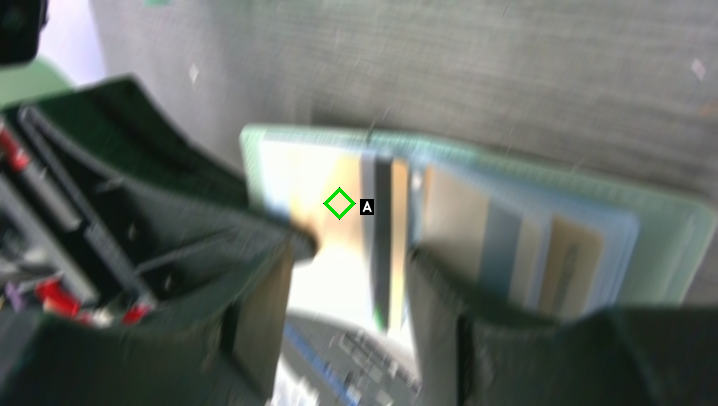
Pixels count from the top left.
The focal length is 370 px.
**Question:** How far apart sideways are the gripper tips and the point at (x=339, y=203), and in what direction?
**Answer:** Left by 3 mm

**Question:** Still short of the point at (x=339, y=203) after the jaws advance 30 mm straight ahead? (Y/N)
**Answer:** N

